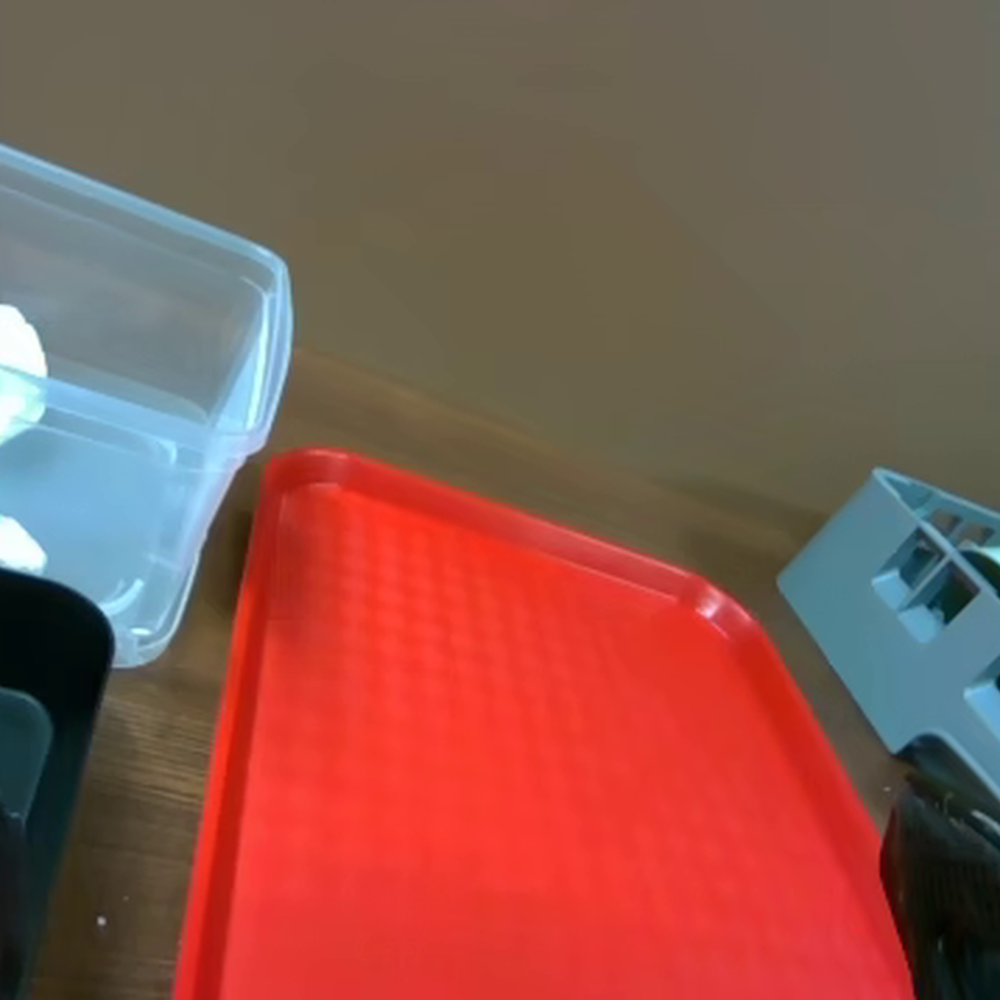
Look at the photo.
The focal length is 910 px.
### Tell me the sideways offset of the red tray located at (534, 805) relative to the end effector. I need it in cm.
3.3 centimeters right.

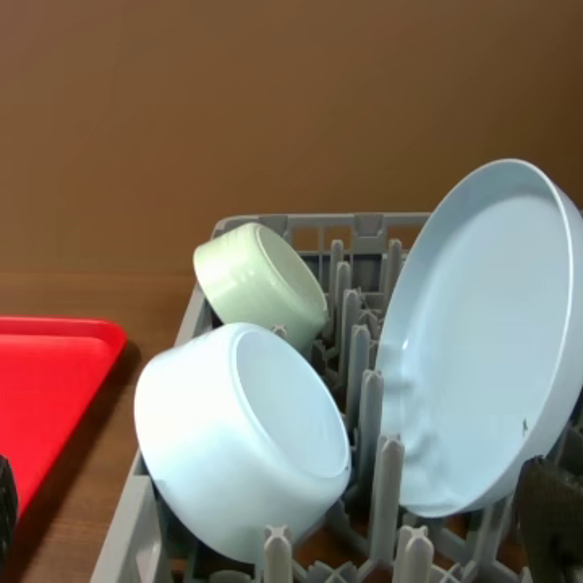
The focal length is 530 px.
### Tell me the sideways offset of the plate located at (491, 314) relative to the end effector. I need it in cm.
12.2 centimeters right.

